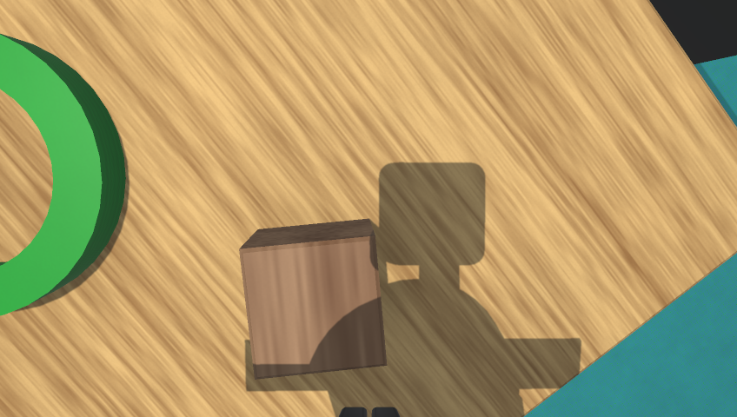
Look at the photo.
Q1. How far off is the block at (313,299) from whoever took this picture? No need to be exact. Spell it out.
A1. Twenty centimetres.

Q2. Tell me how far into the scene pixel (76,297) sits, measured from the camera. No need to be exact. Spell it out.
A2. Twenty-four centimetres.

Q3. Tell me: pixel (457,306) or pixel (654,411), which is nearer the camera?
A3. Pixel (457,306).

Q4. How far apart, point to point, are pixel (654,411) and the block at (313,299)? No need to be exact. Spell it out.
A4. One hundred thirty-three centimetres.

Q5. Pixel (607,213) is how far from the camera? No need to be exact. Spell it out.
A5. Twenty-five centimetres.

Q6. Give me the range from the camera to pixel (503,273). No need to be exact. Spell it out.
A6. Twenty-five centimetres.

Q7. Pixel (447,360) is how far from the camera? No need to be exact. Spell it out.
A7. Twenty-six centimetres.

Q8. Calculate the distance from pixel (457,306) to pixel (607,213). No need to be exact. Spell it out.
A8. Eight centimetres.

